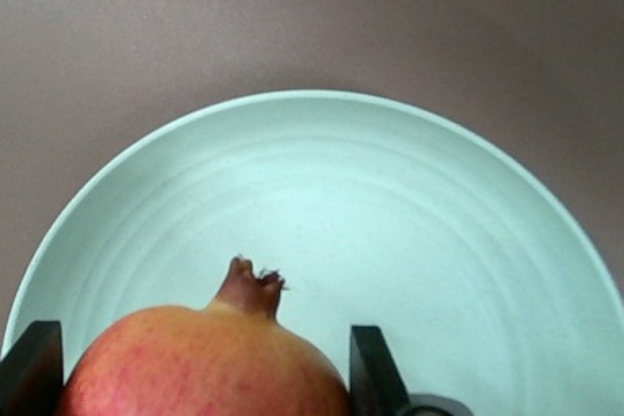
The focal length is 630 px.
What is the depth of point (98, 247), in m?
0.237
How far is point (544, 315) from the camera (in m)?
0.231
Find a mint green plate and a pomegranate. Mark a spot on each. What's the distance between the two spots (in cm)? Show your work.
Mint green plate: at (398, 222), depth ~ 23.8 cm
Pomegranate: at (191, 410), depth ~ 12.3 cm
Offset across the image ~ 6.9 cm
Depth offset = 23.8 - 12.3 = 11.5 cm
Distance = sqrt(offset across the image**2 + depth offset**2) = sqrt(6.9**2 + 11.5**2) = 13.4 cm
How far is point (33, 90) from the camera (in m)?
0.252
